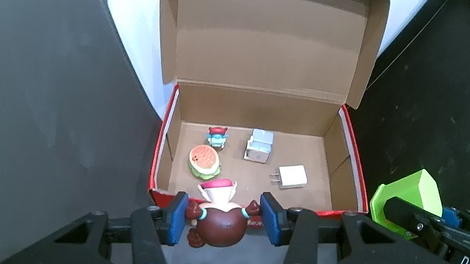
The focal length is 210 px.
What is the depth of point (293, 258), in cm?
6.1
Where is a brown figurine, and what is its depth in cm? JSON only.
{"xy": [221, 221], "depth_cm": 12.1}
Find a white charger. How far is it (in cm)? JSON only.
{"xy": [291, 176], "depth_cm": 35.0}
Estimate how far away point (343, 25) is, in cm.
24.0
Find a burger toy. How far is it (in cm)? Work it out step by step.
Position in the image: (204, 164)
Opposite edges: (190, 166), (218, 157)
Span in pixels = sqrt((218 - 190)^2 + (166 - 157)^2) = 29 px
Actual span ≈ 5.2 cm
Distance = focal length * actual span / span in pixels = 210 * 5.2 / 29 = 37.7 cm
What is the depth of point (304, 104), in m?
0.34
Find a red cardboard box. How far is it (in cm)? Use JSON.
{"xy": [264, 45], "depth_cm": 28.6}
